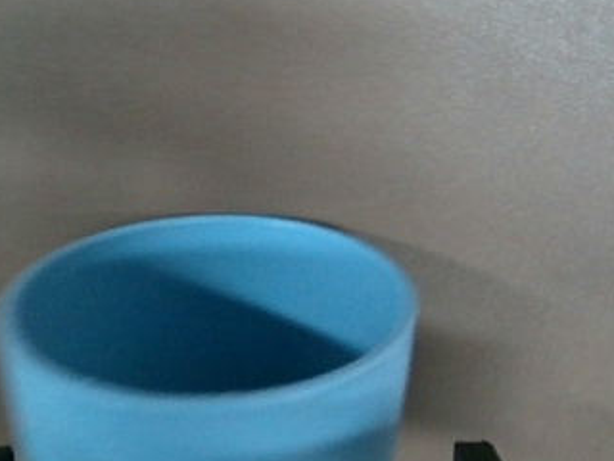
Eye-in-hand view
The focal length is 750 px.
Prompt: Tell me the distance from the camera to the point at <444, 10>.
Response: 155 millimeters

Prompt: Guess how far the point at <609, 339> is from the lens.
Response: 177 millimeters

Prompt: How far back from the lens is the upright cup @ <206, 421>?
Response: 118 millimeters

Prompt: How far does the camera sit from the point at <348, 373>?
Response: 128 millimeters

Prompt: What depth does the camera see the point at <467, 244> at?
Response: 171 millimeters

Prompt: What depth would a depth sensor at the camera report for the point at <66, 421>?
Response: 124 millimeters

Prompt: Distance from the point at <492, 202> to the point at <348, 373>?
Response: 61 millimeters

Prompt: How far from the camera would you say the point at <517, 185> is?
Response: 166 millimeters

